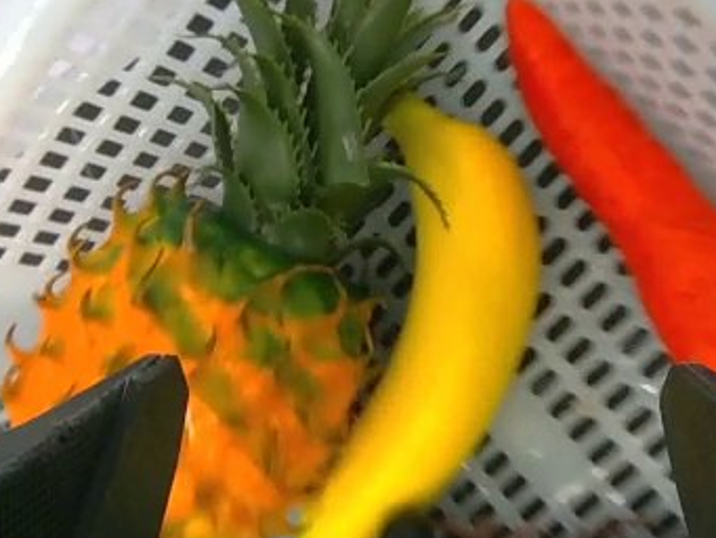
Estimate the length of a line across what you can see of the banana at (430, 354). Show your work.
Actual span ≈ 12.2 cm
Edges: (398, 508), (479, 126)
Apparent span = √((479 − 398)² + (508 − 126)²) = 390 px
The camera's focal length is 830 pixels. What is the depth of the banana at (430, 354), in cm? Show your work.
Distance from the camera = focal length × actual span ÷ apparent span = 830 × 12.2 ÷ 390 = 26.0 cm
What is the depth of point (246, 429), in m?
0.22
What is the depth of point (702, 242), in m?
0.22
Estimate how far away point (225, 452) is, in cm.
21.9
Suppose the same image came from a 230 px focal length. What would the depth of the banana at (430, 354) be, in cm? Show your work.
Distance from the camera = focal length × actual span ÷ apparent span = 230 × 12.2 ÷ 390 = 7.2 cm
